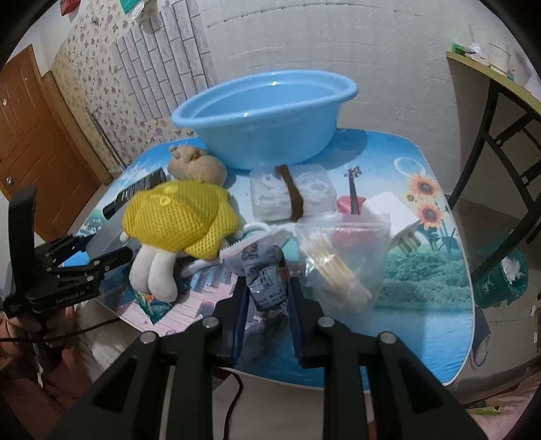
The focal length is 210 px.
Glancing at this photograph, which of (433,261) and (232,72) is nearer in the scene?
(433,261)

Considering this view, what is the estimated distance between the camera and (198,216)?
16.4 cm

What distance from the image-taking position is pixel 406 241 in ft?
0.52

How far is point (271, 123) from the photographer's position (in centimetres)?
18.3

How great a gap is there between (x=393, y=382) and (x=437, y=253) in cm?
16.3

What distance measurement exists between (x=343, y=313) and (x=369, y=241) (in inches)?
2.35

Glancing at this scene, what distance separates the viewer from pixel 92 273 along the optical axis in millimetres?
140

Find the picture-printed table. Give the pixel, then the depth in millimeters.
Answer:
(423, 288), 133 millimeters

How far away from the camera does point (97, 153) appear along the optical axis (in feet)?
4.71

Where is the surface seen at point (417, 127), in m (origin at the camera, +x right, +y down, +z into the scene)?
(0.572, -0.390, 0.578)

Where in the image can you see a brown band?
(293, 196)

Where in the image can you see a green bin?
(504, 284)

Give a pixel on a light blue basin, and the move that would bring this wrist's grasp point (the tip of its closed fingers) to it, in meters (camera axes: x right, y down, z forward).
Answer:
(267, 115), offset (-0.002, -0.134, 0.032)

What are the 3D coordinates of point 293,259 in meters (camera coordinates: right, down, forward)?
(0.021, 0.026, 0.176)

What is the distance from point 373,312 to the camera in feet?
0.44

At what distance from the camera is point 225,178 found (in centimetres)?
24.7

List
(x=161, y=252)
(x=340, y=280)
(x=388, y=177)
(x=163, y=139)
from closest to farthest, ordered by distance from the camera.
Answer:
(x=340, y=280)
(x=161, y=252)
(x=388, y=177)
(x=163, y=139)

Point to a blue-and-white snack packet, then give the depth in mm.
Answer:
(262, 267), 112 mm

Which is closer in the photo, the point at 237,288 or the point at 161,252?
the point at 237,288

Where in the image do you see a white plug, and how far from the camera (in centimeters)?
(396,217), 15.3 centimeters

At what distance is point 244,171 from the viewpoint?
0.890 feet

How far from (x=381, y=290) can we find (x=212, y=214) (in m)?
0.15
